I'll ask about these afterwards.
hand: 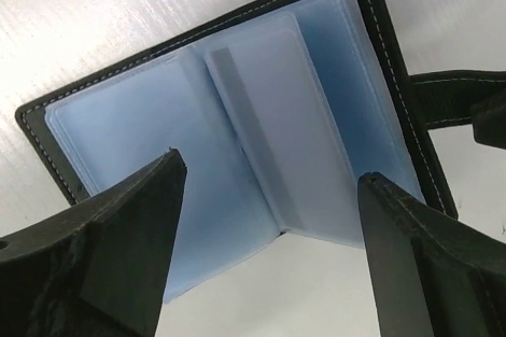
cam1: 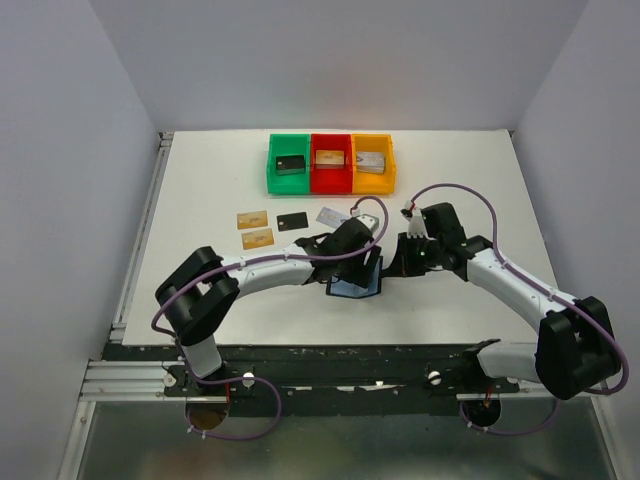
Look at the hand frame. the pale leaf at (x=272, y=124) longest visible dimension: 9.2cm
